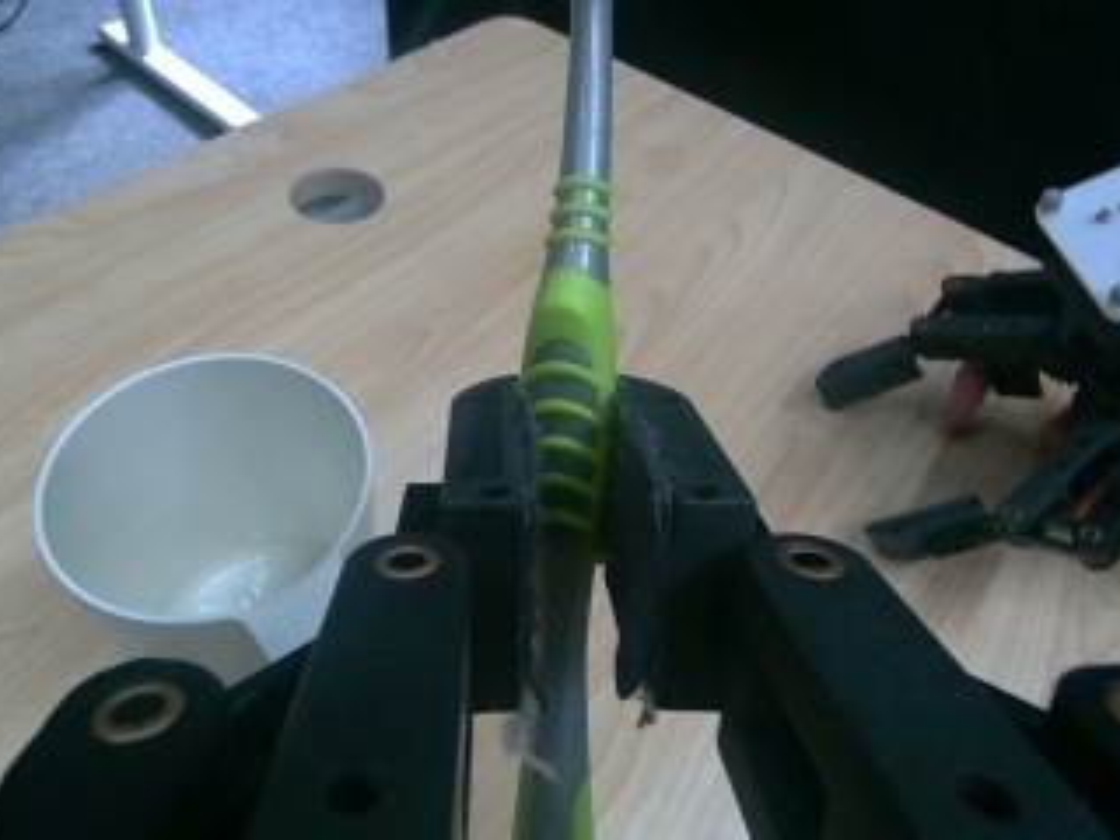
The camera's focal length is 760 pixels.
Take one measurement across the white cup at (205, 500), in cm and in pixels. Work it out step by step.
Real size ≈ 7.6 cm
Edge pixels: (132, 637), (279, 363)
Size in the image = sqrt((279 - 132)^2 + (637 - 363)^2) = 311 px
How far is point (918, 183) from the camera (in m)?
1.192
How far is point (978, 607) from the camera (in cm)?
28.3
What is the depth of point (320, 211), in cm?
39.8
